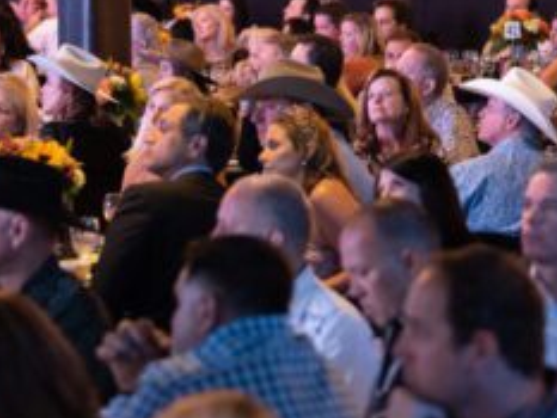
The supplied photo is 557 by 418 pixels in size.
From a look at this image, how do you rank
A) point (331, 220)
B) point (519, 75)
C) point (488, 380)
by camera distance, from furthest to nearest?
point (519, 75) > point (331, 220) > point (488, 380)

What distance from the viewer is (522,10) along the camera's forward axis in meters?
16.3

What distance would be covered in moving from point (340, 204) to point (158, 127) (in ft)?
2.07

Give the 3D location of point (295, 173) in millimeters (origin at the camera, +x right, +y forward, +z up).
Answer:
(51, 8527, 109)

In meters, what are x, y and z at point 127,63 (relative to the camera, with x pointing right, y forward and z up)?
(-0.77, 14.38, 0.75)

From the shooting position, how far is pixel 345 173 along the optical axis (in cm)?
879

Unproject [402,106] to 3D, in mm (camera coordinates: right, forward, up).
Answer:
(440, 9934, 364)

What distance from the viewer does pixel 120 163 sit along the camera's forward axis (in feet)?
35.7

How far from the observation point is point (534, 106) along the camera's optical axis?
949cm

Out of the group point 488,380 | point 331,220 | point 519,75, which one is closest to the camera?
point 488,380

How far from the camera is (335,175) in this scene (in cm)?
867

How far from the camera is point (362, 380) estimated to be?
6.32 metres

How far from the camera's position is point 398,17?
15.9m

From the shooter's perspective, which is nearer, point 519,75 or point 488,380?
point 488,380

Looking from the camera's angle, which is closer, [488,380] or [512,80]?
[488,380]

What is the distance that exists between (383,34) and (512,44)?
2.40ft

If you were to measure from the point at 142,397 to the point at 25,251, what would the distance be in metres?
1.59

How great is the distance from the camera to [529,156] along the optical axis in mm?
9401

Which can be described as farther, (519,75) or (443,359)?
(519,75)

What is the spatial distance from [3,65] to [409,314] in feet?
32.3

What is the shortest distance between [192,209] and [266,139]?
945mm

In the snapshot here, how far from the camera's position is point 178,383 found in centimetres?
505

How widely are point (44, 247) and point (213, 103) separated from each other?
2.17 metres
